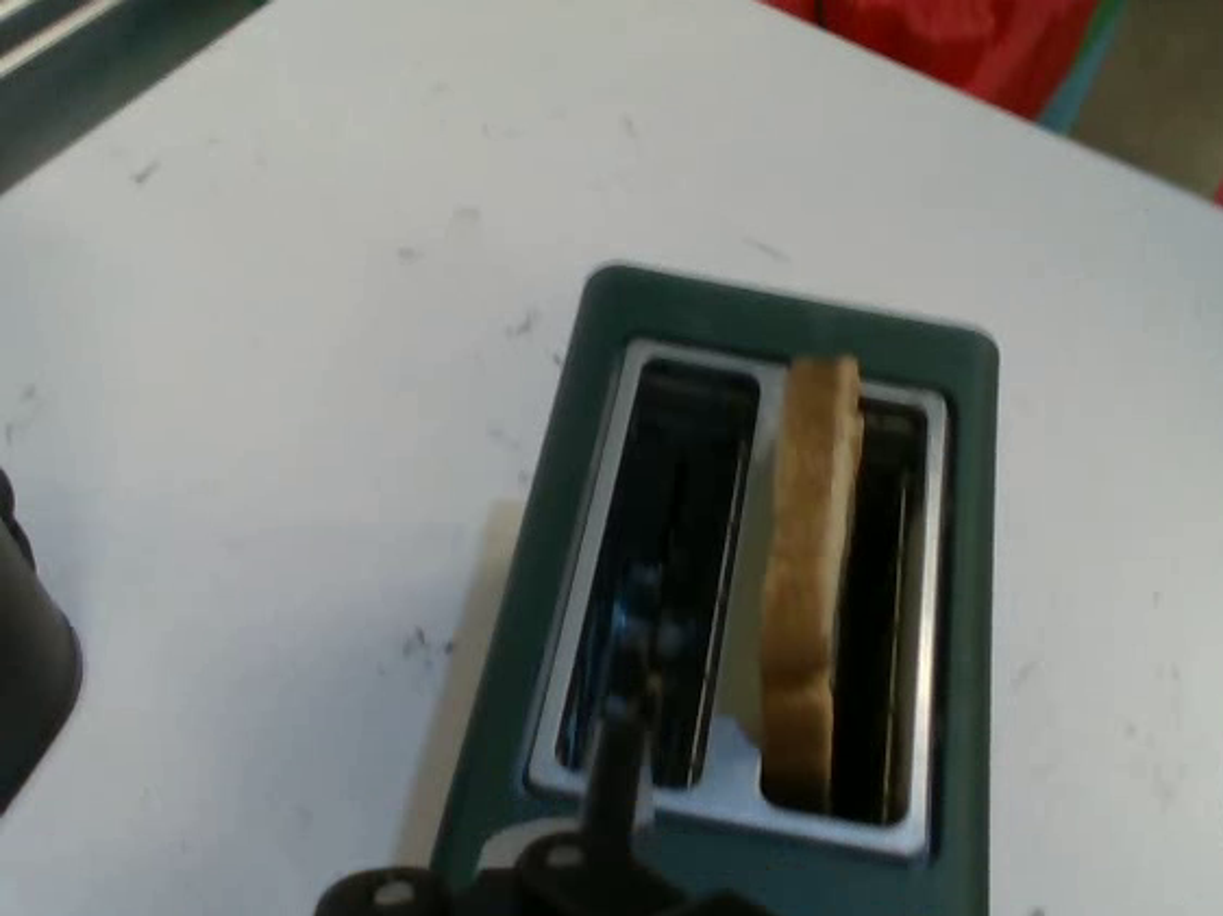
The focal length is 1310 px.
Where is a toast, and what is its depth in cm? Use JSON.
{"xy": [819, 429], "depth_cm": 29.5}
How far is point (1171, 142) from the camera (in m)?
1.359
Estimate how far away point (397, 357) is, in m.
0.566
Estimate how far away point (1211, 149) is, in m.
1.367
